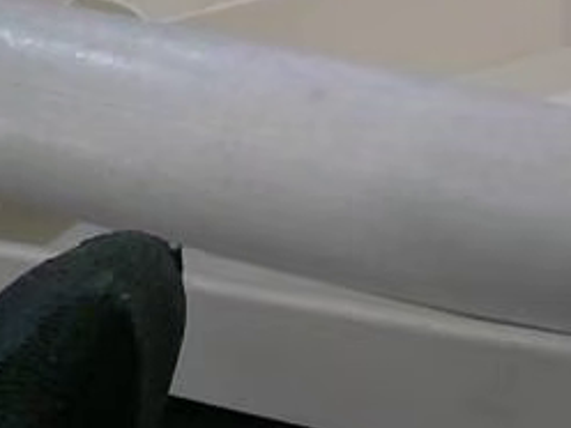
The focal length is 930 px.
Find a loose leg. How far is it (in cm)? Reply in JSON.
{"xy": [305, 157], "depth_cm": 12.9}
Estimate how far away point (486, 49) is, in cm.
21.3
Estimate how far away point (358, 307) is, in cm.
12.6
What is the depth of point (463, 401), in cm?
13.1
